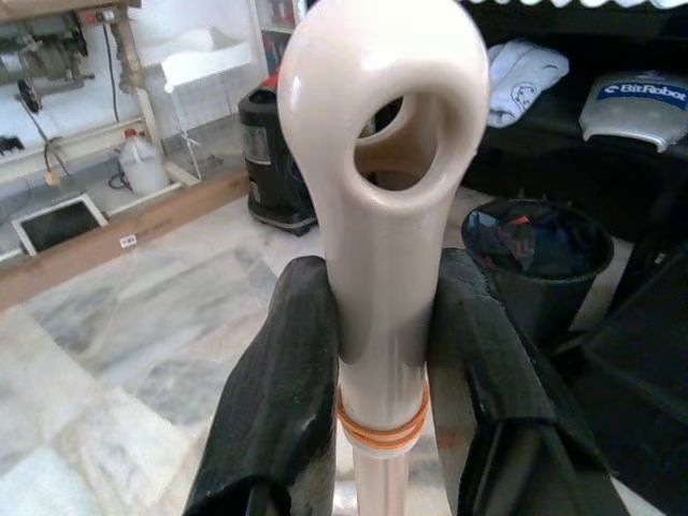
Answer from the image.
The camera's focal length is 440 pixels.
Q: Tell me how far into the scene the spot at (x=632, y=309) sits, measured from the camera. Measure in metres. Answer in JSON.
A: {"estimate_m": 0.769}
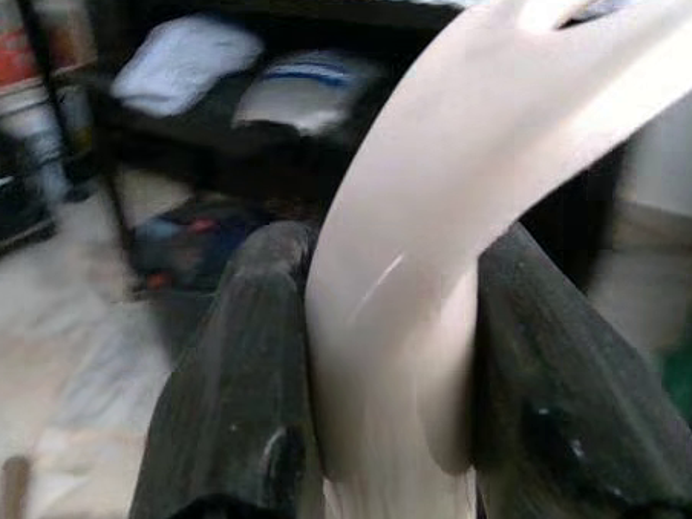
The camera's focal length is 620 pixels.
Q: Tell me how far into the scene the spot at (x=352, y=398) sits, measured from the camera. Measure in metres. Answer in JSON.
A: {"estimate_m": 0.068}
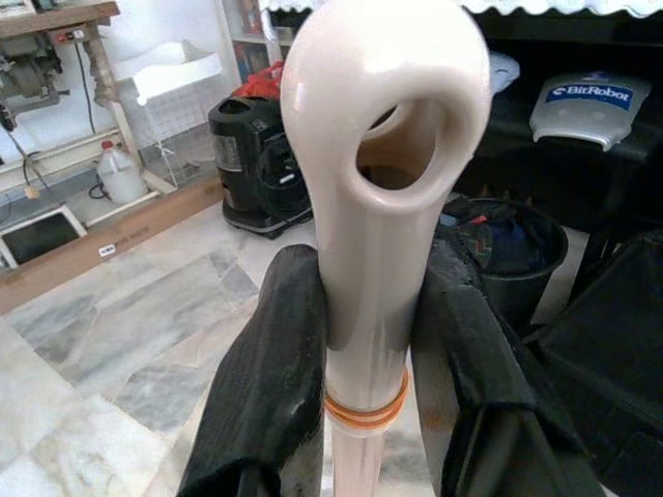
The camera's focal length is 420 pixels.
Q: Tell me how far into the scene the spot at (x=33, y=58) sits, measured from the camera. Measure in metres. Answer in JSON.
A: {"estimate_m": 1.327}
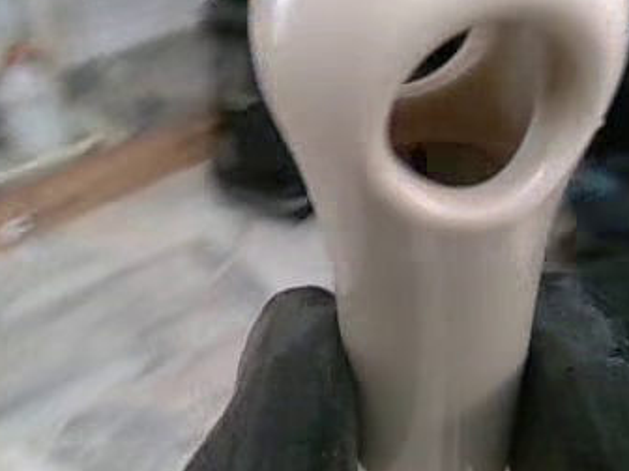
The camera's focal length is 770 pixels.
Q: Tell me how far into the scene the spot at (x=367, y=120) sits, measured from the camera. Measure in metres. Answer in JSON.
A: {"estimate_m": 0.063}
